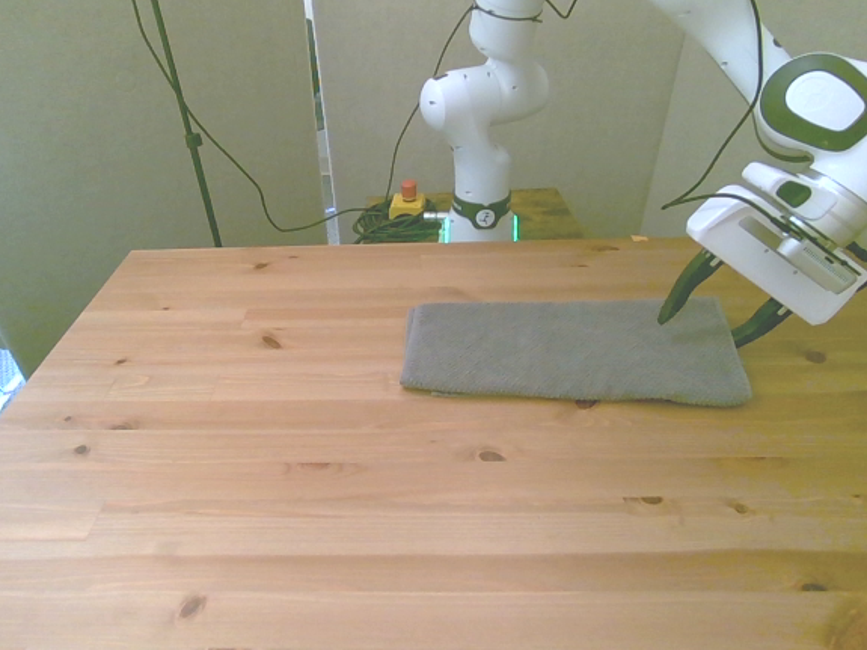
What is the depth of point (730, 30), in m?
0.722
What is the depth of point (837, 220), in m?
0.597
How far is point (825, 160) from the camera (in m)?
0.609
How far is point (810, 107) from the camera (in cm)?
59.4
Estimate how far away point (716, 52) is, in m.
0.740
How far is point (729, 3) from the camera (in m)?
0.698
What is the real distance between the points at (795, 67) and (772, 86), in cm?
2.5
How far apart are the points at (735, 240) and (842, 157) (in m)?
0.123
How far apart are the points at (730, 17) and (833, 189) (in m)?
0.258
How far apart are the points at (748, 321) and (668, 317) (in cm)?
9.7
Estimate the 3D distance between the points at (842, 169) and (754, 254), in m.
0.112
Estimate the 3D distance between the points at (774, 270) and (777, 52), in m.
0.275
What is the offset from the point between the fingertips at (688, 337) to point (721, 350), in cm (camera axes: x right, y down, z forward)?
3.9, 1.6, -0.3
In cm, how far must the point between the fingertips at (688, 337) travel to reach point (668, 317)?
4.6
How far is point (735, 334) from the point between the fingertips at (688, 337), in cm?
5.3
